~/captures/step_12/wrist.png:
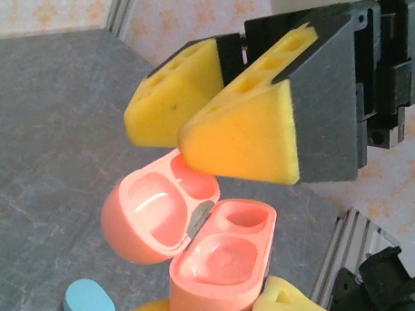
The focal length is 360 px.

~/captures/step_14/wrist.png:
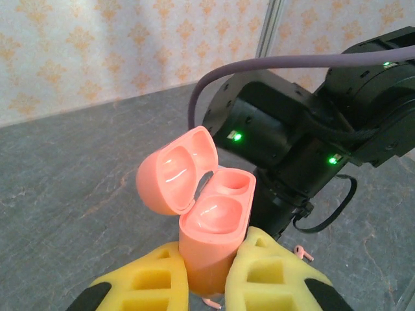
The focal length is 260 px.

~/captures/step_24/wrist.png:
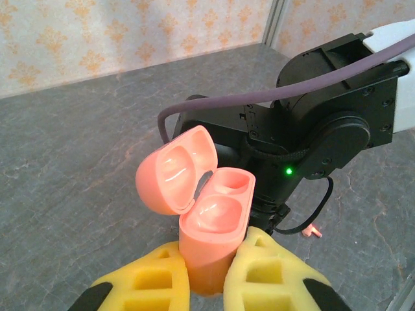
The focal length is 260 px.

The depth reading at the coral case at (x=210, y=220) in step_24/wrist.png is 0.085 metres.
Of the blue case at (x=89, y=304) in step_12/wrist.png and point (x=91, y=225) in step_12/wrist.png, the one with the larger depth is point (x=91, y=225) in step_12/wrist.png.
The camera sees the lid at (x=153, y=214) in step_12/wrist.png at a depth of 0.086 metres.
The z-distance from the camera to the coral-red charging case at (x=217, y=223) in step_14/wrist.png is 0.083 metres.
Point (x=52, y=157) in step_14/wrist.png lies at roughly 0.501 metres from the camera.
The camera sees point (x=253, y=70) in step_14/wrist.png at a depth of 0.176 metres.
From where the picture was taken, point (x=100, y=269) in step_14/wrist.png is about 0.354 metres away.
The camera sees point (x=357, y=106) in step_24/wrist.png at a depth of 0.159 metres.
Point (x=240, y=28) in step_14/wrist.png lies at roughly 0.835 metres from the camera.
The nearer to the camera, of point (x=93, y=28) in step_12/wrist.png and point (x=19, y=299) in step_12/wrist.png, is point (x=19, y=299) in step_12/wrist.png.
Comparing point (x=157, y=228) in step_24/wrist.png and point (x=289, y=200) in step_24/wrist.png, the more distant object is point (x=289, y=200) in step_24/wrist.png.
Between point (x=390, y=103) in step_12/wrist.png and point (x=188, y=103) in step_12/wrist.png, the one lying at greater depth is point (x=188, y=103) in step_12/wrist.png.
